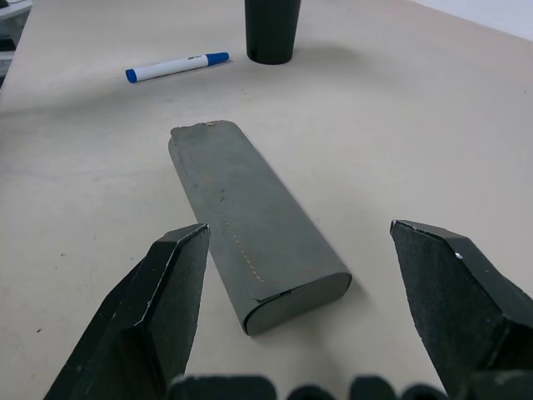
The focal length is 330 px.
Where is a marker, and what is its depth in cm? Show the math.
Pixel: (176, 67)
Endpoints: (127, 76), (228, 54)
Span in pixels = sqrt((228 - 127)**2 + (76 - 54)**2) = 103 px
Physical span ~ 11.4 cm
Depth = focal length * physical span / span in pixels = 330 * 11.4 / 103 = 36.5 cm
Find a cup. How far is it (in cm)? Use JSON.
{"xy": [271, 29], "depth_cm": 34.5}
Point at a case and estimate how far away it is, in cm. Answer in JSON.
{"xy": [249, 221], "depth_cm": 16.5}
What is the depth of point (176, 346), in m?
0.073
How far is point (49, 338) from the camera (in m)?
0.146
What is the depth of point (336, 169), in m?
0.240
